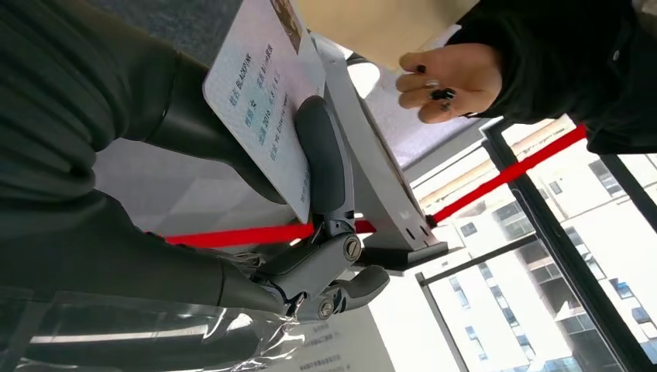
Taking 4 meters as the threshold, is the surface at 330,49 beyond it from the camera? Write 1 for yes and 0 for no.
0

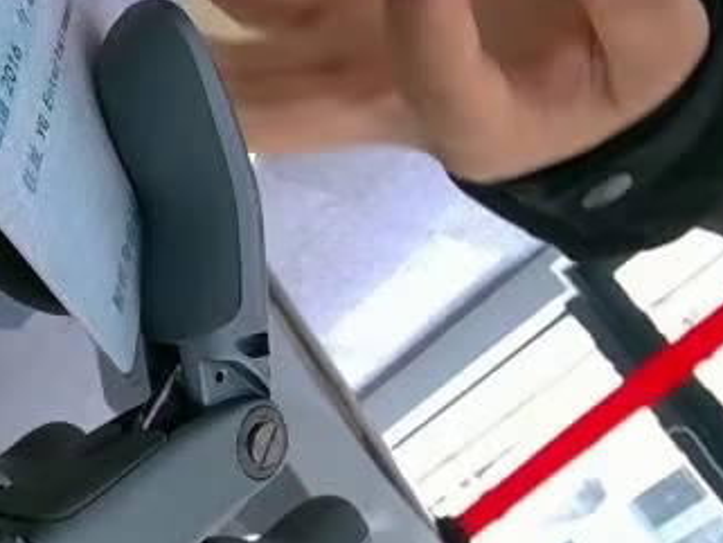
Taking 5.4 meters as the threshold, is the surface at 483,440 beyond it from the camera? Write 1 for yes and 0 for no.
0

